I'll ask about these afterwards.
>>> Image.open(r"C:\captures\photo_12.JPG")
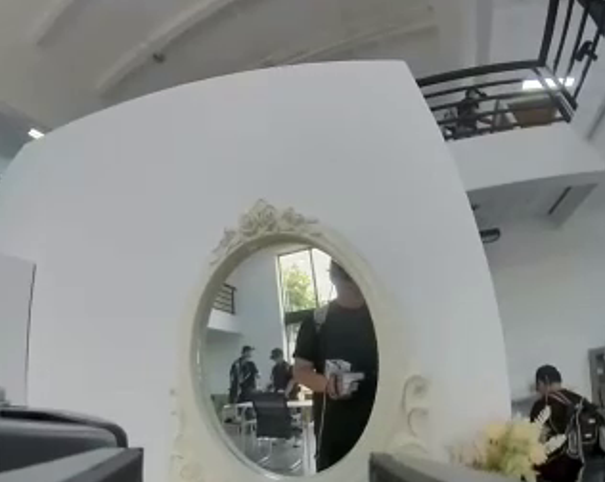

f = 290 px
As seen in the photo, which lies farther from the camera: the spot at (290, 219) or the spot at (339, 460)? spot at (290, 219)
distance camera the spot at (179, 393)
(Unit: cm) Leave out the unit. 64.1
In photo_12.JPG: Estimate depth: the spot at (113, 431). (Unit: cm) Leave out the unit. 11.5
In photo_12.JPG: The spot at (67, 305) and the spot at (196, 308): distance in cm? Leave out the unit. 79.6
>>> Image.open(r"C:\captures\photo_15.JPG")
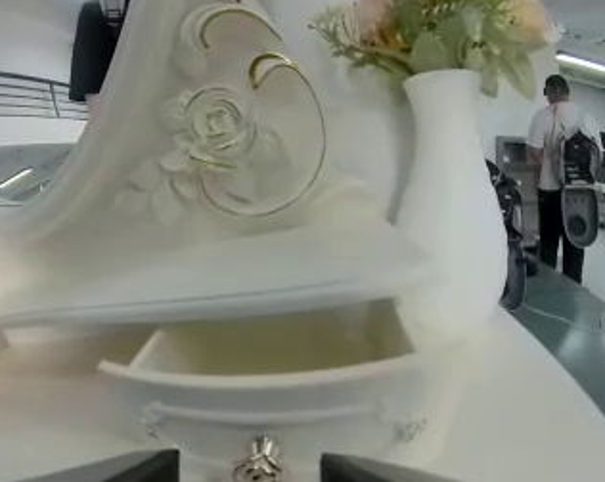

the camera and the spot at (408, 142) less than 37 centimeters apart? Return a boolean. true
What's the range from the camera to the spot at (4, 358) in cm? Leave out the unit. 26.9
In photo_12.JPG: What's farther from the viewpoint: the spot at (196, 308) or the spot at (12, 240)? spot at (12, 240)
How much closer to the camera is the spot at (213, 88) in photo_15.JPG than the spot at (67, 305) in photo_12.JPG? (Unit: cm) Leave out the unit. 76.5
